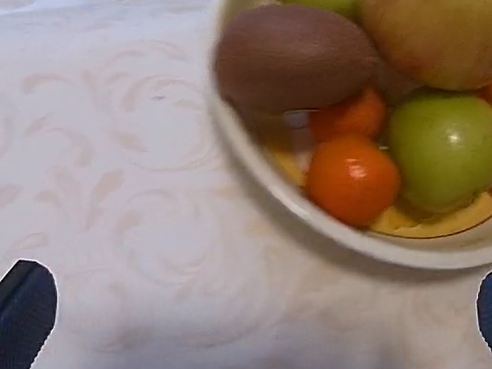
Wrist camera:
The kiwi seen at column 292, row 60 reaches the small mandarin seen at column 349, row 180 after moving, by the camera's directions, 2.2 centimeters right, 4.5 centimeters down and 0.7 centimeters forward.
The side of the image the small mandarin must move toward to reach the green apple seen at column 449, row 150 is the right.
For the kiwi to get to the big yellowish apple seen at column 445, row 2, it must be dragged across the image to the right.
